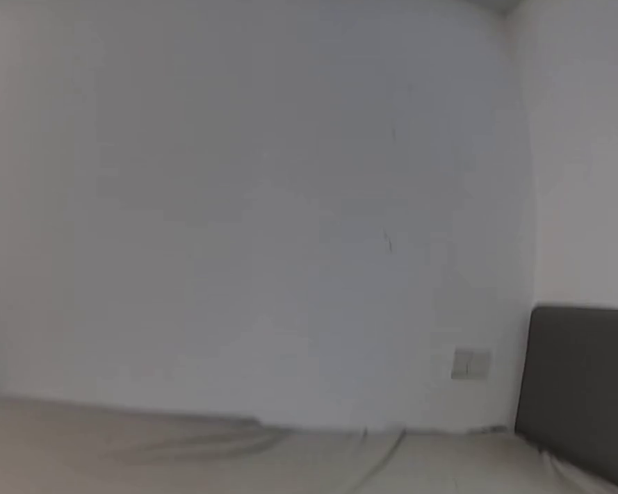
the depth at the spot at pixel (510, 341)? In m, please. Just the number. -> 1.450
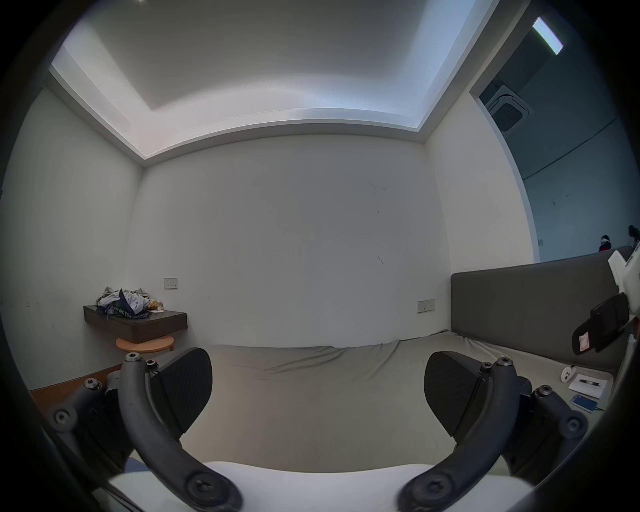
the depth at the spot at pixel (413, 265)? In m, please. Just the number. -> 1.418
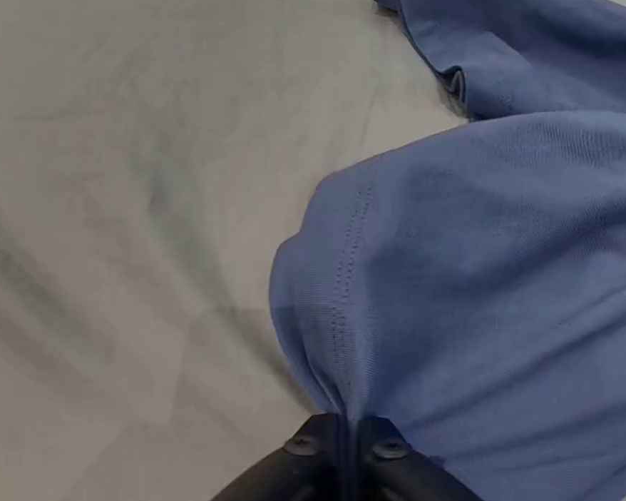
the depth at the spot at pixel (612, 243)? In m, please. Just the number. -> 0.138
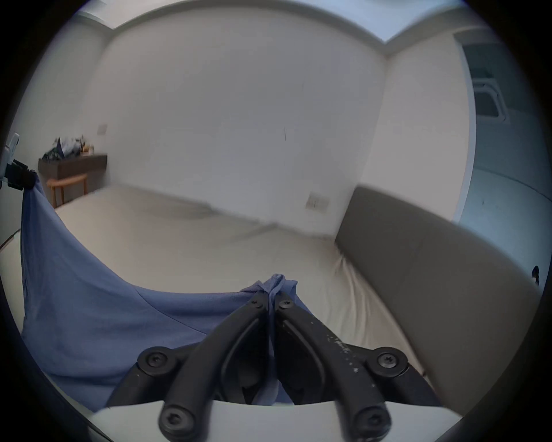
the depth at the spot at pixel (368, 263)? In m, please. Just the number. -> 0.838
